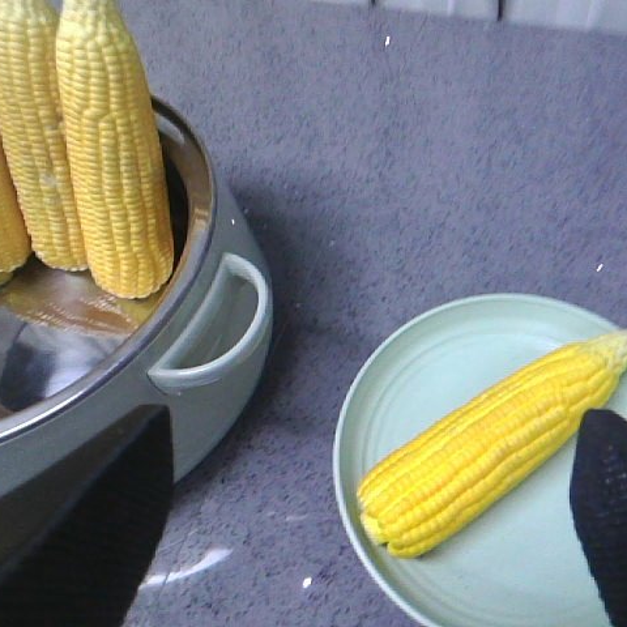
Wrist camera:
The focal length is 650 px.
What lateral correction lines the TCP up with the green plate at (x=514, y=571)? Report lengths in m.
0.070 meters to the right
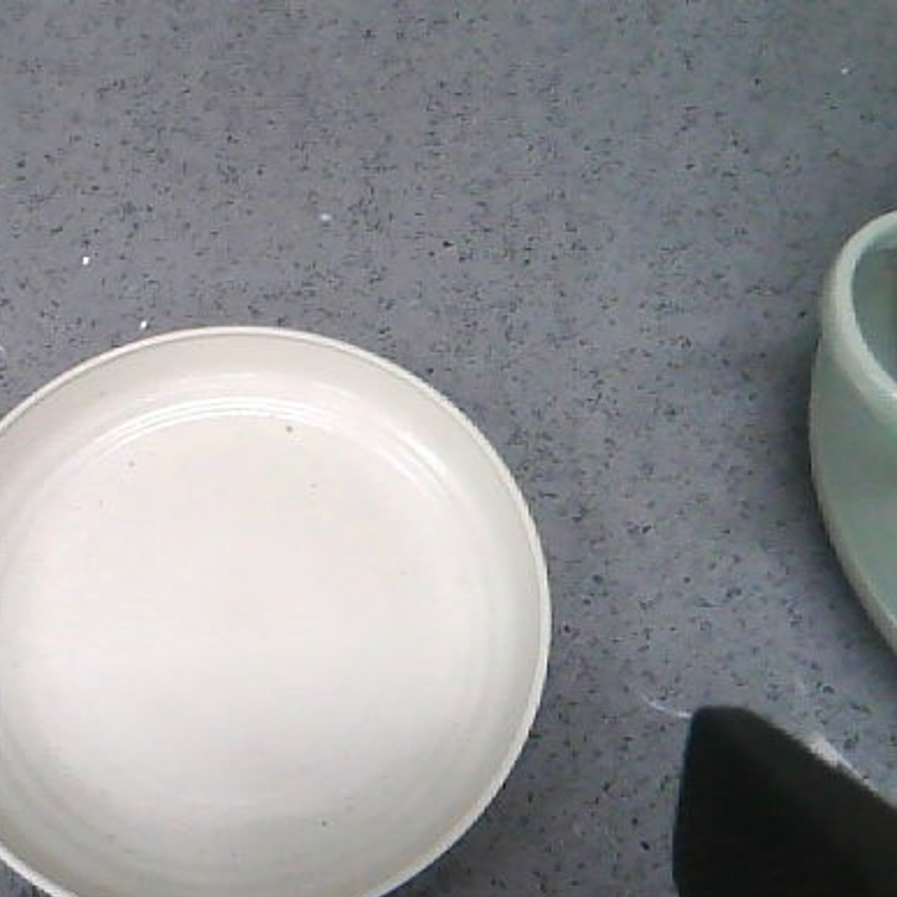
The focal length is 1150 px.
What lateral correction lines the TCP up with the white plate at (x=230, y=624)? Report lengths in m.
0.021 meters to the left
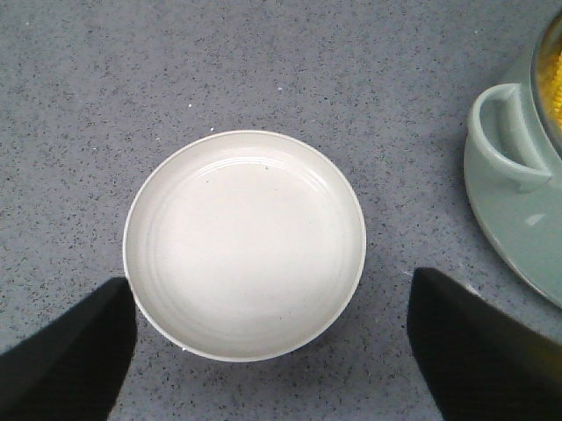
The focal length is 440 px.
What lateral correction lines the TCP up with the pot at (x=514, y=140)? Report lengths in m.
0.164 meters to the right
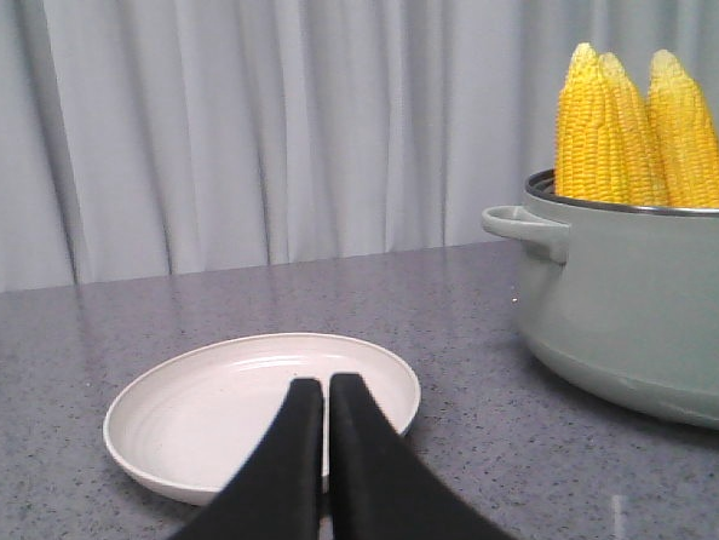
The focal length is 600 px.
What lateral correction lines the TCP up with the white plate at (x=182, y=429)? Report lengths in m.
0.085 meters to the left
